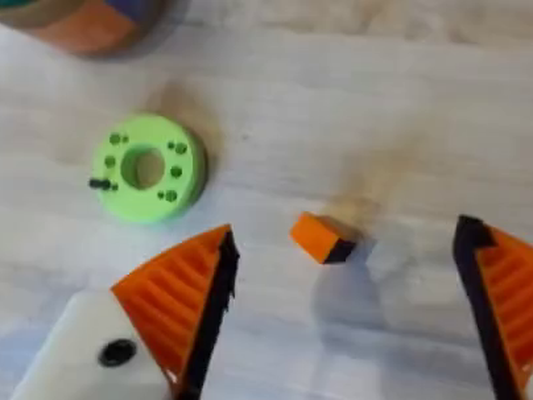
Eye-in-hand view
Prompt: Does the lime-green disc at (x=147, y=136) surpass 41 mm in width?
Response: yes

